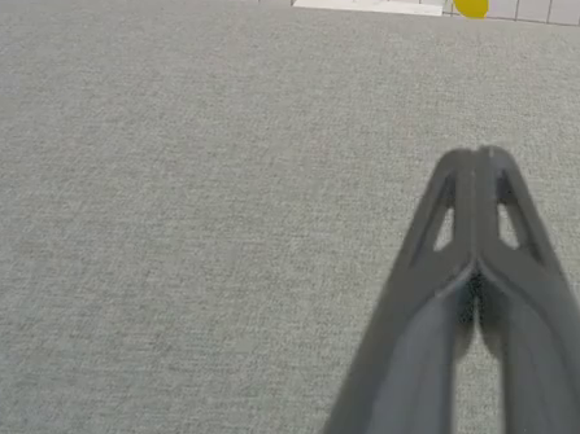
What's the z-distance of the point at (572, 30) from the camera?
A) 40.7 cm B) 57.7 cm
A) 40.7 cm
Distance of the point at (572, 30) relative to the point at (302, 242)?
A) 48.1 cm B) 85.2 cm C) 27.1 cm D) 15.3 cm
C) 27.1 cm
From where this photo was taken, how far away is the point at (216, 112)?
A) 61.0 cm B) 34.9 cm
B) 34.9 cm
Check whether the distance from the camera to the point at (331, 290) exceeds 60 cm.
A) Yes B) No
B) No
